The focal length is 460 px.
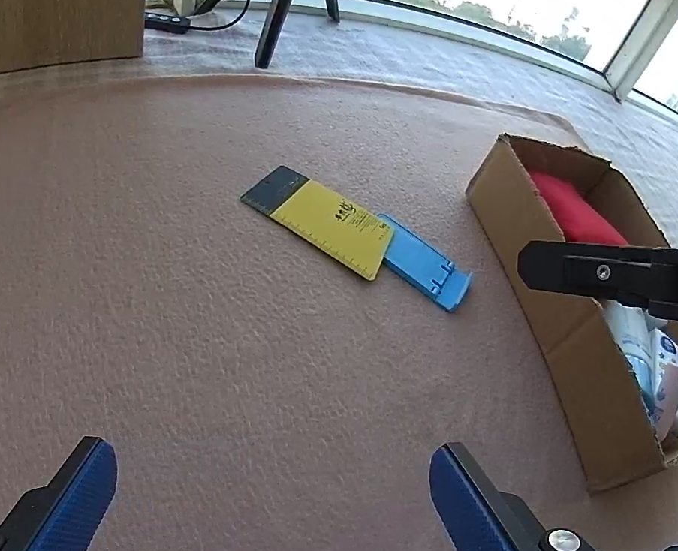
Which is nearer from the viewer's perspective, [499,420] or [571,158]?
[499,420]

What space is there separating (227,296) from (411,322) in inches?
4.29

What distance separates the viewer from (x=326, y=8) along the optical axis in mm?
510

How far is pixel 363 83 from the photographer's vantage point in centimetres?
43.4

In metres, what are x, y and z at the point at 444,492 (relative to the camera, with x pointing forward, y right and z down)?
(0.101, 0.027, 0.051)

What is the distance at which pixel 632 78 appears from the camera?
0.81 metres

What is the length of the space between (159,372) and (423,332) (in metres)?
0.15

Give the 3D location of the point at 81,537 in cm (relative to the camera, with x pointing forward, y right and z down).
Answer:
(7.6, -5.4, 5.6)

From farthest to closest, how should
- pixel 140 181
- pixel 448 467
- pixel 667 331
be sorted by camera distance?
pixel 667 331
pixel 140 181
pixel 448 467

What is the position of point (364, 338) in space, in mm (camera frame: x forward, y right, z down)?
(257, 14, 35)

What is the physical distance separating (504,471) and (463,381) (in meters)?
0.06

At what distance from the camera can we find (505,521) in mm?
77

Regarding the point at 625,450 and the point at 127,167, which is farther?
the point at 127,167

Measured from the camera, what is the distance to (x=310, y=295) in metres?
0.26

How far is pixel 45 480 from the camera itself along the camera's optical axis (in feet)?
0.52

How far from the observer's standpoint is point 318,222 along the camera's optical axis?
0.965ft

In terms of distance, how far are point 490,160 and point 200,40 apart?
0.30m

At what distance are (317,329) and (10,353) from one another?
0.534 ft

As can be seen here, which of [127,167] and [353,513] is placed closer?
[353,513]

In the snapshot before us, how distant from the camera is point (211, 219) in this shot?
0.894 feet

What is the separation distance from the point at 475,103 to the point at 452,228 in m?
0.24

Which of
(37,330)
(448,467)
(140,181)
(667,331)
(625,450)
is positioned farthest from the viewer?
(667,331)

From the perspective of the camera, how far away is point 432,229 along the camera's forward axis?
331mm
